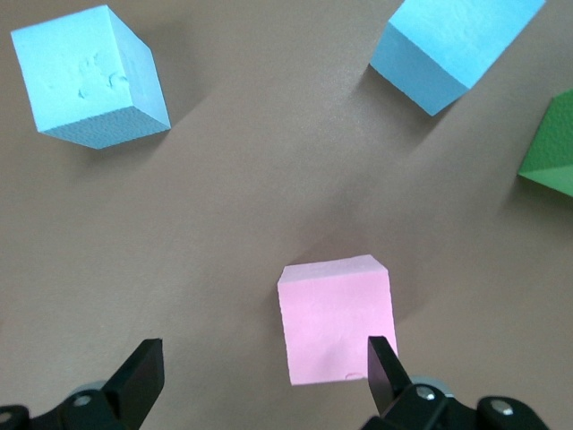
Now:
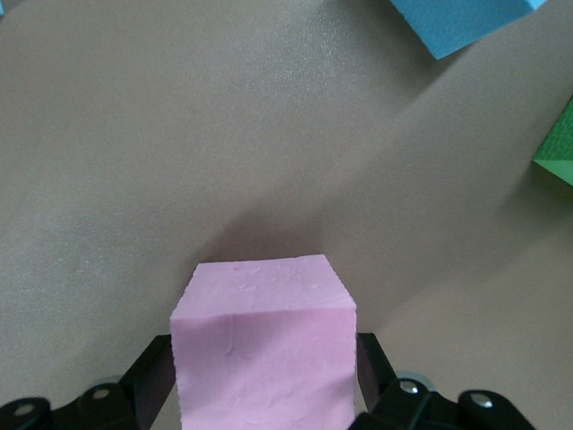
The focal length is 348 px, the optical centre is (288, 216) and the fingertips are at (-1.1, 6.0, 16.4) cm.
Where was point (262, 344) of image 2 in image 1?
[332, 298]
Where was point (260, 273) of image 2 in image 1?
[327, 265]
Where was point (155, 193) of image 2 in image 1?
[255, 221]
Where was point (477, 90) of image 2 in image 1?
[465, 132]
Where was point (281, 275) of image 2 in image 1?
[341, 264]
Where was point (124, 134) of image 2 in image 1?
[235, 187]
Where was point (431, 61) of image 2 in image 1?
[428, 117]
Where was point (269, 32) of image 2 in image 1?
[319, 115]
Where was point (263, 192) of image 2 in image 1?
[324, 214]
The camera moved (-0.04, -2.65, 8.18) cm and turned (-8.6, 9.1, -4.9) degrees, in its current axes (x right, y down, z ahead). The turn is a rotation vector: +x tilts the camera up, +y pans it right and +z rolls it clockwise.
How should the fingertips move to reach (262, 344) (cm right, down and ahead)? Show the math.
Match in image 1: (332, 298)
Lens distortion: small
With the camera's turn undone = (332, 298) rotated by (8.6, -9.1, 4.9) degrees = (271, 245)
Shift in y = 245 - 344 = -99 px
Pixels from centre = 245 - 216 = 29 px
Depth = (focal length * move down - pixels from centre * move ahead) / shift = (348 * (-2.65) - 29 * 8.18) / (-99) = (-922.2 - 237.22) / (-99) = -1159.42 / (-99) = 11.7 cm
Right of the camera = (x - centre x) * depth / focal length = (262 - 288) * 11.7 / 348 = -0.9 cm
Down from the camera = (y - centre y) * depth / focal length = (344 - 216) * 11.7 / 348 = 4.3 cm
Offset = (right, down, depth) - fingertips = (-0.9, 4.3, 11.7) - (-1.1, 6.0, 16.4) = (0.2, -1.7, -4.7) cm
Between the fingers? no
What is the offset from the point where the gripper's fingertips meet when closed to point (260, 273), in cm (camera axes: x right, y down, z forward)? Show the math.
Match in image 1: (327, 265)
Lens distortion: small
With the camera's turn undone = (327, 265) rotated by (8.6, -9.1, 4.9) degrees = (269, 213)
Shift in y = 213 - 273 = -60 px
Pixels from centre = 213 - 216 = -3 px
Depth = (focal length * move down - pixels from centre * move ahead) / shift = (348 * (-2.65) - (-3) * 8.18) / (-60) = (-922.2 - (-24.54)) / (-60) = -897.66 / (-60) = 15.0 cm
Right of the camera = (x - centre x) * depth / focal length = (260 - 288) * 15.0 / 348 = -1.2 cm
Down from the camera = (y - centre y) * depth / focal length = (273 - 216) * 15.0 / 348 = 2.5 cm
Offset = (right, down, depth) - fingertips = (-1.2, 2.5, 15.0) - (-1.1, 6.0, 16.4) = (-0.1, -3.5, -1.4) cm
Between the fingers? no
